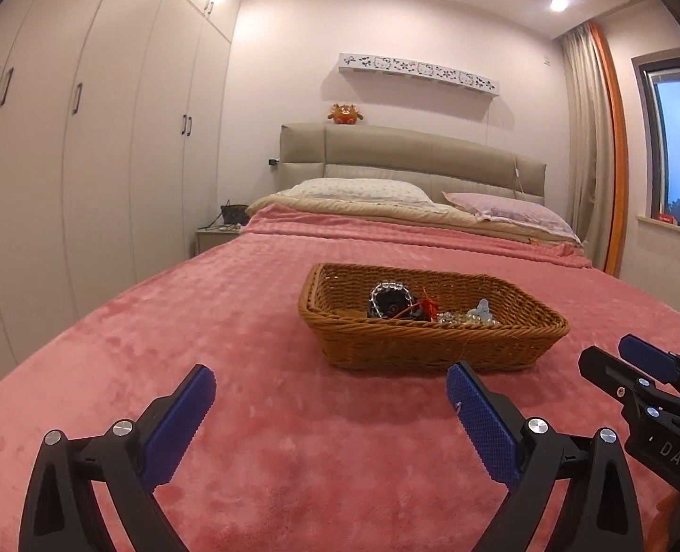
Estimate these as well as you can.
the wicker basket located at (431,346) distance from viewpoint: 0.8 feet
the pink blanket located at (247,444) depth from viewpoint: 0.5 feet
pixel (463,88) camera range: 5.4 feet
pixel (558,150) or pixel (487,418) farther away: Pixel (558,150)
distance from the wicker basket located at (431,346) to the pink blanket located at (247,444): 0.5 feet
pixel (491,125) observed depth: 5.7 feet
